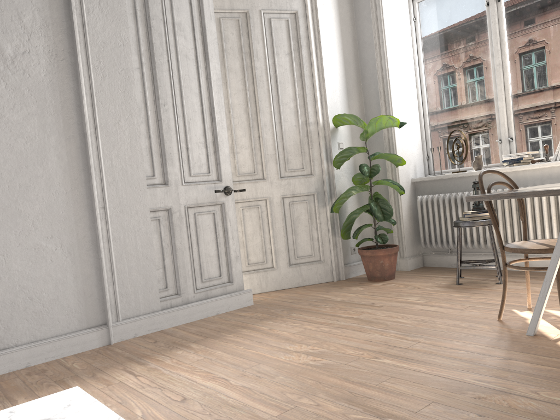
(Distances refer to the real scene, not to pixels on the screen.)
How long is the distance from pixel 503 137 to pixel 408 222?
1.22 metres

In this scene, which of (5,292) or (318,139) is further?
(318,139)

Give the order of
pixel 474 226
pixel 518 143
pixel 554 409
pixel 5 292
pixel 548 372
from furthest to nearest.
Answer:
pixel 518 143 → pixel 474 226 → pixel 5 292 → pixel 548 372 → pixel 554 409

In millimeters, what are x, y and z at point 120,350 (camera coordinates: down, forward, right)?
(888, 3165, -1044)

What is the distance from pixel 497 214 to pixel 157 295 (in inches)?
121

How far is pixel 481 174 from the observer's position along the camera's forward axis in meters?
3.01

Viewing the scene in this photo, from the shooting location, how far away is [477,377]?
2.13m

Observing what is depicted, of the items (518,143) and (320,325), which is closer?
(320,325)

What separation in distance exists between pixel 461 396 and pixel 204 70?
3115 mm

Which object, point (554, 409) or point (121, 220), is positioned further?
point (121, 220)

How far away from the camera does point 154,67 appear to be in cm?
370

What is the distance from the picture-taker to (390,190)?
503 cm

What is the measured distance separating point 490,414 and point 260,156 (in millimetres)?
3257

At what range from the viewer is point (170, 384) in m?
2.45

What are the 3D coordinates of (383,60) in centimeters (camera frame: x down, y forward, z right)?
(-157, 497, 106)

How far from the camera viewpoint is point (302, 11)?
15.5 ft

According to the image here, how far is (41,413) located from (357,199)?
4170 millimetres

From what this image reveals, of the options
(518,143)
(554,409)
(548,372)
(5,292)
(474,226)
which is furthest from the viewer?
(518,143)

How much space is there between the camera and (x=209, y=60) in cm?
401

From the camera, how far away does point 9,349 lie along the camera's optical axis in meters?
2.95

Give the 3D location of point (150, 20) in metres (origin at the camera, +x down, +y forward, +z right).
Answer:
(-1.47, 3.68, -0.99)

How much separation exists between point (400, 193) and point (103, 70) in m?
2.77

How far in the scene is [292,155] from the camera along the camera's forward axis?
15.5 feet
